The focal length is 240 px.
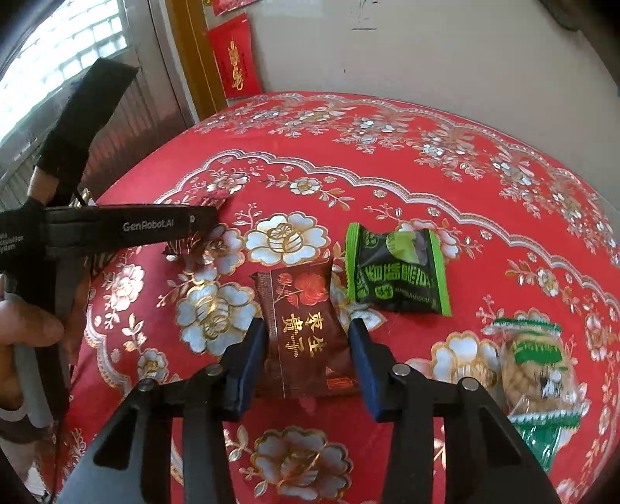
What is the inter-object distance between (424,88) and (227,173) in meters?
0.395

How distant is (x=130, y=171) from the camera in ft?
1.113

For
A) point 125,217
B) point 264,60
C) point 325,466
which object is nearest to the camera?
point 325,466

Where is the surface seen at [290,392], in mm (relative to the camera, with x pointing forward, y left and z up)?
(101, 8, -62)

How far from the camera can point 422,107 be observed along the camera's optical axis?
0.341 m

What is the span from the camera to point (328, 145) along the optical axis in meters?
0.259

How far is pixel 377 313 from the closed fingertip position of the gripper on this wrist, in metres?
0.040

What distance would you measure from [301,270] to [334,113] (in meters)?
0.321

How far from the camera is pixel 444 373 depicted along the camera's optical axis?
10.4cm

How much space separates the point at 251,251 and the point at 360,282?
87mm

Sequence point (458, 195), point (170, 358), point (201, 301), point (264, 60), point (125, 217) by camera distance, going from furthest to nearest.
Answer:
point (264, 60) > point (458, 195) > point (201, 301) > point (170, 358) > point (125, 217)

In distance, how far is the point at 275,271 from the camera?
127mm

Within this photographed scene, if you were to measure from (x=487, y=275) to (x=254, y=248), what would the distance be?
0.173 m

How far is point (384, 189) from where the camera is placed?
0.653 feet

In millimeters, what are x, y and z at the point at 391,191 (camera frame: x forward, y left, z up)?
(196, -75, 62)

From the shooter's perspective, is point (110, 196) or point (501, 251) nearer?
point (501, 251)

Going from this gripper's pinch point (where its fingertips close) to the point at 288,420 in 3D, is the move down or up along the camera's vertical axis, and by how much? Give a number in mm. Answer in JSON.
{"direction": "down", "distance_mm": 45}

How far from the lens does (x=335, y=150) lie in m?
0.251

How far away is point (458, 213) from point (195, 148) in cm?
37.6

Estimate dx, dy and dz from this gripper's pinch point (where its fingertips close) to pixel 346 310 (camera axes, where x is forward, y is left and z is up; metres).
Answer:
(0.007, -0.022, 0.008)

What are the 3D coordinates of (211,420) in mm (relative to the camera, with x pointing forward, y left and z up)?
(52, 27, -44)

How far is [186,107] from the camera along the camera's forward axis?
1.774ft

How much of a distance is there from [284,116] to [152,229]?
1.057 feet

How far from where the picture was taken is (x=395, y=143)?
0.825ft

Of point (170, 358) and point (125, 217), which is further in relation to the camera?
point (170, 358)

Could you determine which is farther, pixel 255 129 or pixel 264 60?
pixel 264 60

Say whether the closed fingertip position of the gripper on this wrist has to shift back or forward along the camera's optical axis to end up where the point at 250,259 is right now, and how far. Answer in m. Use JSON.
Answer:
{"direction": "forward", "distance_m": 0.039}
